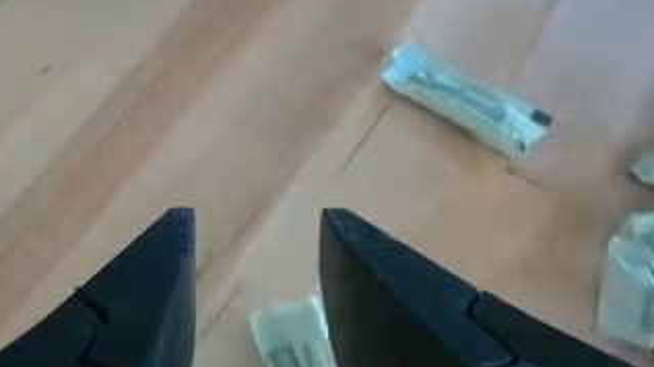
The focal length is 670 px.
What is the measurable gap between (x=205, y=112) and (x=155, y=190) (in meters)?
0.035

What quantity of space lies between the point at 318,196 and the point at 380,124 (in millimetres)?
38

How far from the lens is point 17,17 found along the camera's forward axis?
241 millimetres

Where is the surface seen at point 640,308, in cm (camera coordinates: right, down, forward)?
(8.9, 3.6, 21.6)

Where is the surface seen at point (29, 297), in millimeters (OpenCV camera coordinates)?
(-89, 35, 193)

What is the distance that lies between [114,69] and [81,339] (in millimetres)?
190

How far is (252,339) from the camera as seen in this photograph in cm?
20.1

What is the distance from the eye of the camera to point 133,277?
7.8 centimetres

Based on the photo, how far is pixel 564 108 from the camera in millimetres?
264

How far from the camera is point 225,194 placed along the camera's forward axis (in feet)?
0.726

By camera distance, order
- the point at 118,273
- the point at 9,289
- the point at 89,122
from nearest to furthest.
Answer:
the point at 118,273
the point at 9,289
the point at 89,122

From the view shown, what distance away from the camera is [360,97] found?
0.250 metres

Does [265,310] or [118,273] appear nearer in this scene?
[118,273]

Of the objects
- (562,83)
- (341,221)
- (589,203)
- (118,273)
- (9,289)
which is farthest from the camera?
(562,83)

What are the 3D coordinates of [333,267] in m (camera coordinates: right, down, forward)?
(0.000, 0.012, 0.099)

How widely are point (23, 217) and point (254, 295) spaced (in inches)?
3.05

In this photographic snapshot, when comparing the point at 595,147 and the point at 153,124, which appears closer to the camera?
the point at 153,124

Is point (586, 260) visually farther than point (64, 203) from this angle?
Yes

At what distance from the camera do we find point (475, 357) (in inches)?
2.60

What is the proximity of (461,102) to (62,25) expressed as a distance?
150mm

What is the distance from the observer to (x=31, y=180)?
210 mm

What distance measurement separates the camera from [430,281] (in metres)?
0.083
